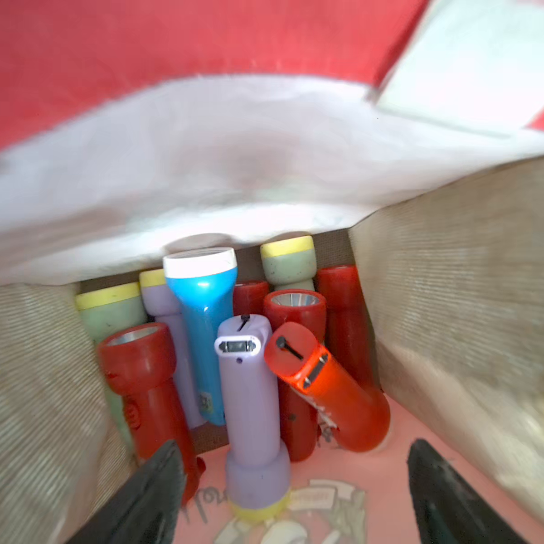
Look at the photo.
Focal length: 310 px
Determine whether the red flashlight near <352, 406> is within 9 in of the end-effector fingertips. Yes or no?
Yes.
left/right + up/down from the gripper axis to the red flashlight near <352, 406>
1.5 in right and 2.8 in down.
